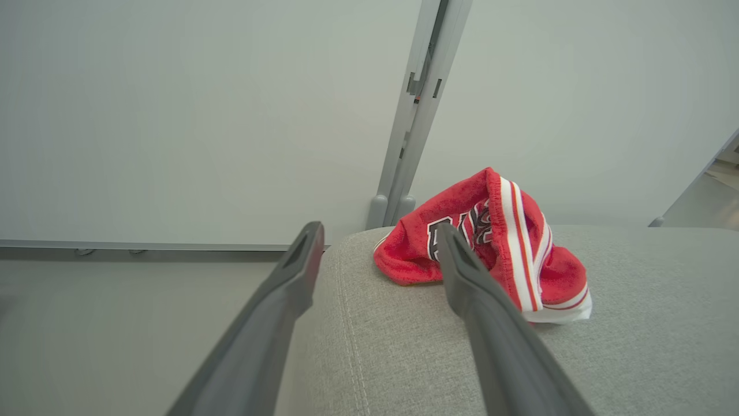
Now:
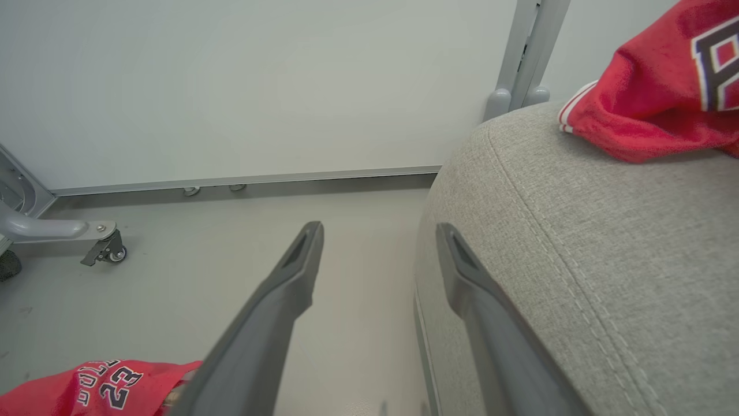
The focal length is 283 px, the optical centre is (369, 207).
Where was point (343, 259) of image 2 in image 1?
hidden
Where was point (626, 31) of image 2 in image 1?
[462, 167]
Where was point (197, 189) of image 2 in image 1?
[91, 250]
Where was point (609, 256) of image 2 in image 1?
[372, 343]
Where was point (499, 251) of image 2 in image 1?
[326, 336]
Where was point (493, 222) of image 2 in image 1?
[327, 316]
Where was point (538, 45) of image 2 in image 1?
[404, 170]
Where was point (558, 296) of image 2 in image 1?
[345, 367]
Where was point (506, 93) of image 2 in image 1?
[384, 198]
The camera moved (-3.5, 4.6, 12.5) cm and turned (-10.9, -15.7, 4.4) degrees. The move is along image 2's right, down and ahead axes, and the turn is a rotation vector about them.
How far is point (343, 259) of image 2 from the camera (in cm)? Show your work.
Same point in image 1: hidden, so can't triangulate
Estimated depth ≈ 53.5 cm
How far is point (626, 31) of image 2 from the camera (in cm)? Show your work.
Same point in image 1: (462, 167)
Lens distortion: too large to triangulate
Estimated depth ≈ 42.2 cm
